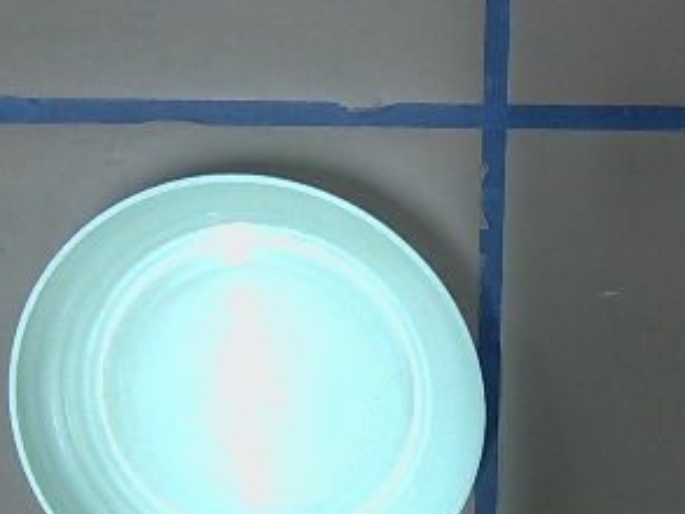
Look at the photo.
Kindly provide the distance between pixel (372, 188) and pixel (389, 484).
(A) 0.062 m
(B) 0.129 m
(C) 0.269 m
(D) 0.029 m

B

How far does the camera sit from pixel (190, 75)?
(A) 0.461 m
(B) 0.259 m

A

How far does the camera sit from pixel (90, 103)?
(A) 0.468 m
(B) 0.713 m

A

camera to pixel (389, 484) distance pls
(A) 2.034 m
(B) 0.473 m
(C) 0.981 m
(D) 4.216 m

B

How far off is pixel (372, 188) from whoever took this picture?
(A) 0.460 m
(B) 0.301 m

A

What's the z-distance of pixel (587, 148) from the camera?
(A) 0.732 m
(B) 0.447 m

B

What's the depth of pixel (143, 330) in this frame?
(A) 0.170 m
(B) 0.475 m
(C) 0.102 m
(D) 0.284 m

B

